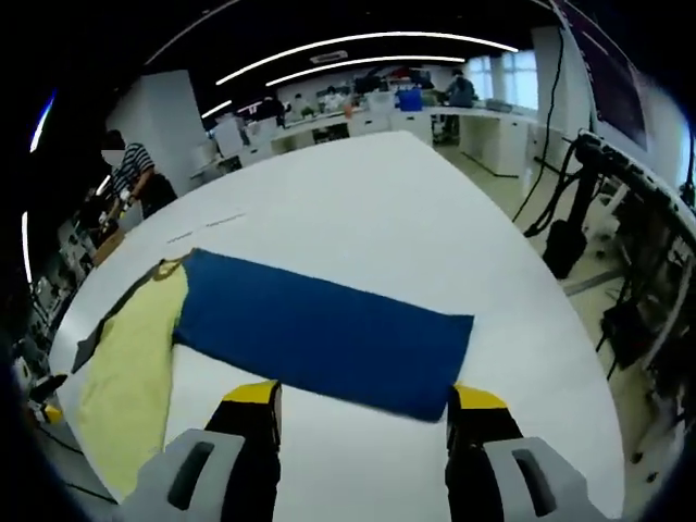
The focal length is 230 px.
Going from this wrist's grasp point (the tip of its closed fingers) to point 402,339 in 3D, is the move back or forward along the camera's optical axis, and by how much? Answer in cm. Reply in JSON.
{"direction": "forward", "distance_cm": 4.6}

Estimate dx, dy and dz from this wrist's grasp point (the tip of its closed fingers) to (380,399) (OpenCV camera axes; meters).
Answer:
(0.002, 0.026, 0.014)

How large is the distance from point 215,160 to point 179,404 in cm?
271.1

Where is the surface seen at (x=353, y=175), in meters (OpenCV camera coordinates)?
(-0.014, -0.229, 0.467)

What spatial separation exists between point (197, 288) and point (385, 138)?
77.8 cm

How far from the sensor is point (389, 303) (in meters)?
0.201

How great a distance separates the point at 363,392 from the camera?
5.83 inches

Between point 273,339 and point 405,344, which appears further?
point 273,339

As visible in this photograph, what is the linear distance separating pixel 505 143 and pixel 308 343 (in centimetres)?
280.3

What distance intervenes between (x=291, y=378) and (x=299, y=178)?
1.667ft

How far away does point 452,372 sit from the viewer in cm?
14.6

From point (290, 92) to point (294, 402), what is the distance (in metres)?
6.365

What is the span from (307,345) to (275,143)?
8.159 ft

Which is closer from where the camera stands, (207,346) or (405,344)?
(405,344)

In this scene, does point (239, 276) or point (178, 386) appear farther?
point (239, 276)

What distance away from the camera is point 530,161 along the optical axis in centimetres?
257.6

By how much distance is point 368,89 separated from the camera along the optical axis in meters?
4.114

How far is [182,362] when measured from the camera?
0.608ft

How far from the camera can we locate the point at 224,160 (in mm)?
1893

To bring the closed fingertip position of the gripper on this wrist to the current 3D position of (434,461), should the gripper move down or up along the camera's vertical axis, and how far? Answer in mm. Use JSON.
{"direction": "down", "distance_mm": 56}

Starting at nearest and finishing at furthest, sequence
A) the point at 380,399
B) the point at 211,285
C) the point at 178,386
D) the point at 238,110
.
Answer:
the point at 380,399, the point at 178,386, the point at 211,285, the point at 238,110

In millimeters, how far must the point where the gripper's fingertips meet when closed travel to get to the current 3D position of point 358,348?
48

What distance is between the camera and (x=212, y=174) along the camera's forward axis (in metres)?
2.367

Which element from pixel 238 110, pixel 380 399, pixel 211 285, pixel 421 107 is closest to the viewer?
pixel 380 399

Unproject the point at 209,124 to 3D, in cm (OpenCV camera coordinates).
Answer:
(-344.7, -356.6, 351.1)

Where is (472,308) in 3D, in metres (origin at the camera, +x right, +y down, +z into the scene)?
(0.096, 0.024, 0.181)

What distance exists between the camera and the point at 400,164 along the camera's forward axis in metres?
0.476
